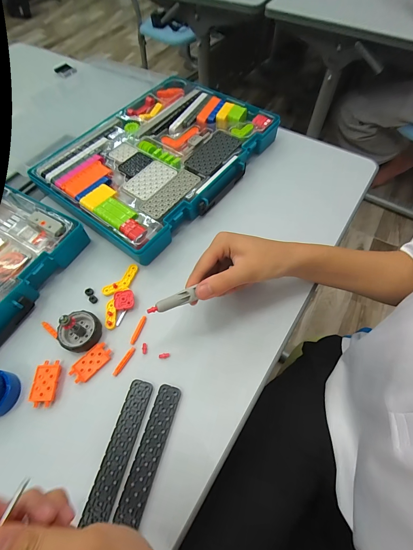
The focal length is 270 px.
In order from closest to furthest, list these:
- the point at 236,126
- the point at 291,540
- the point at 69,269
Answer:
the point at 291,540, the point at 69,269, the point at 236,126

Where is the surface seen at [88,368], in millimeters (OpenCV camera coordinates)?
(-139, 111, 319)

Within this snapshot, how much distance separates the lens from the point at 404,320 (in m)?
0.245

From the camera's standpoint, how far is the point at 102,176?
0.420 meters

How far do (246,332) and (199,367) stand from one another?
0.239 ft

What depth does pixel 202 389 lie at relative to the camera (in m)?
0.307

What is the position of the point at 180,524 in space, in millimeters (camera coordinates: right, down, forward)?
(-24, 229, 247)

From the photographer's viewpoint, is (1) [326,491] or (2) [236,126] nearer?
(1) [326,491]

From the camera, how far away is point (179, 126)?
0.472 m

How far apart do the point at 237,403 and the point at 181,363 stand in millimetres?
77

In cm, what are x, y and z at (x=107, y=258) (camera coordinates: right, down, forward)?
(-14.5, -2.4, 39.4)

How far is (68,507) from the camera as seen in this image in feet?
0.665

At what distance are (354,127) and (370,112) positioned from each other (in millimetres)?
70

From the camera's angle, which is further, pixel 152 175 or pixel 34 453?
pixel 152 175

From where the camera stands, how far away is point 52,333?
342 millimetres

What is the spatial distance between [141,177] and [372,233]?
1.132m

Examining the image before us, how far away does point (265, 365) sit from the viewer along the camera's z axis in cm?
32.0

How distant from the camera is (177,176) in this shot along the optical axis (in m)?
0.415

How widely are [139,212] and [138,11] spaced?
1518 mm

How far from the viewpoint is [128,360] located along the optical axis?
0.323 m

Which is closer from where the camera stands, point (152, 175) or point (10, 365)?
point (10, 365)

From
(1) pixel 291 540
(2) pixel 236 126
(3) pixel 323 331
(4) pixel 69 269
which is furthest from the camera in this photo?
(3) pixel 323 331

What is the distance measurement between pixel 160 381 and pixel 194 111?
0.463 m
